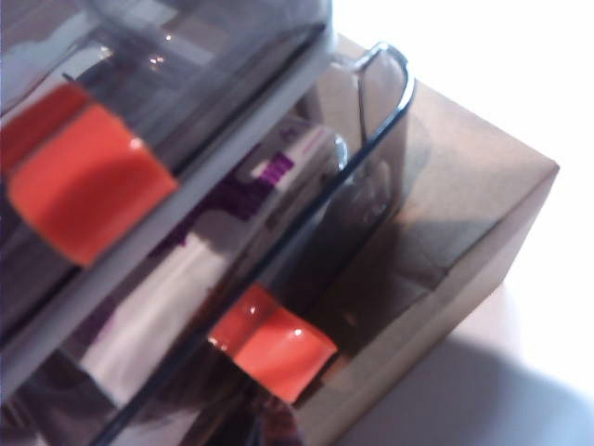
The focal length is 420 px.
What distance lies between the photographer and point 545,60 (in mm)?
258

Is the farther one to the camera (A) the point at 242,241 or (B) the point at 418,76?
(B) the point at 418,76

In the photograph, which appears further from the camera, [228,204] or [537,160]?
[537,160]

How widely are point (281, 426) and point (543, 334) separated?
15.2 cm

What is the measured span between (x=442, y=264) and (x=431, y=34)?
0.736 feet

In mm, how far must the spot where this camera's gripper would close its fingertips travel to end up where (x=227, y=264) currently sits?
30

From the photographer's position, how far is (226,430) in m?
0.08

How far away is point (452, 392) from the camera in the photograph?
0.598 ft

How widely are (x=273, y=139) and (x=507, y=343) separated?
147 mm

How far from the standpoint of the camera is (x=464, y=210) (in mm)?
127

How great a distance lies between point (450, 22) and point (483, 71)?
5.2cm

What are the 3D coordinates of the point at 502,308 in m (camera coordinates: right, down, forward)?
(0.091, 0.038, 0.194)

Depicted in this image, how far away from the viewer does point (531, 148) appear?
13.1cm

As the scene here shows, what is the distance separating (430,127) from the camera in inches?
5.58

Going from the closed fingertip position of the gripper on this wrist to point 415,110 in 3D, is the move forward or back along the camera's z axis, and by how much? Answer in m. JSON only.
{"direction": "forward", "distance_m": 0.052}

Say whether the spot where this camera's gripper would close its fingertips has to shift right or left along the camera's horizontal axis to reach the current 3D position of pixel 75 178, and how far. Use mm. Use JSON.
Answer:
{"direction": "left", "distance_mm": 21}

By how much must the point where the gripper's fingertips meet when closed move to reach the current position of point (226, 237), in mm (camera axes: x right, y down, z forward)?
(-9, -35, 2)

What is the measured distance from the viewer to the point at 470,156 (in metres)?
0.13

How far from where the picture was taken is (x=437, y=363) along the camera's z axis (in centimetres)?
18.9

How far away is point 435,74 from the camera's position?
10.68 inches

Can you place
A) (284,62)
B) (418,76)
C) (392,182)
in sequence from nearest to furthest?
(284,62)
(392,182)
(418,76)

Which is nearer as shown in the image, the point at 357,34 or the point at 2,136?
the point at 2,136

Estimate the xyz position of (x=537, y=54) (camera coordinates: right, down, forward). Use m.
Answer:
(0.144, -0.105, 0.262)

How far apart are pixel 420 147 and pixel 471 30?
0.19m

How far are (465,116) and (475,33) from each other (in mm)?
178

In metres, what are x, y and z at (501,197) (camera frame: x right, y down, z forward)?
(0.059, -0.008, 0.126)

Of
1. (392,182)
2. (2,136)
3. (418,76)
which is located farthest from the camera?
(418,76)
